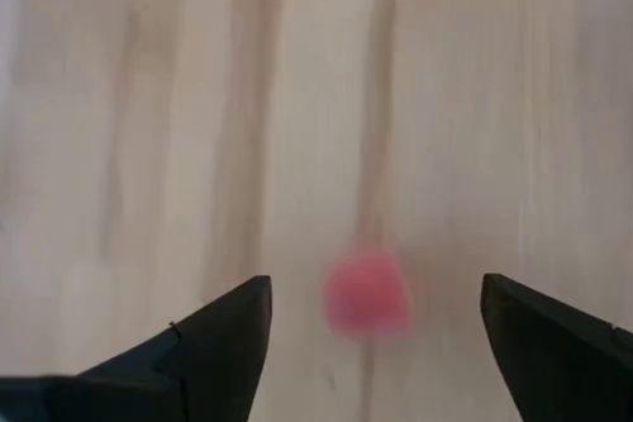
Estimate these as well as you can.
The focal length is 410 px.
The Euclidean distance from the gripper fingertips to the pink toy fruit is 0.04 metres.
